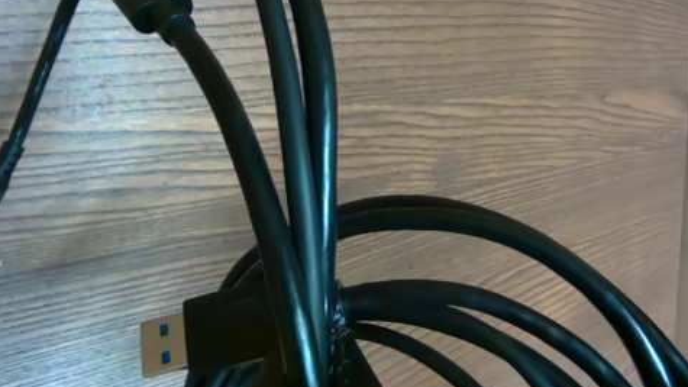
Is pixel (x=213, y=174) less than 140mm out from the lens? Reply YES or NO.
NO

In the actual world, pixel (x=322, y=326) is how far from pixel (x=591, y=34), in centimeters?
55.9cm

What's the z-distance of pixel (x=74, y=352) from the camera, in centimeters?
23.9cm

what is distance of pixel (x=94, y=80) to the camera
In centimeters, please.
23.1cm

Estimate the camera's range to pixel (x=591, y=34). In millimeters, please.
515mm

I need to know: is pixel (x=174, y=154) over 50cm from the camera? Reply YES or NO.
NO

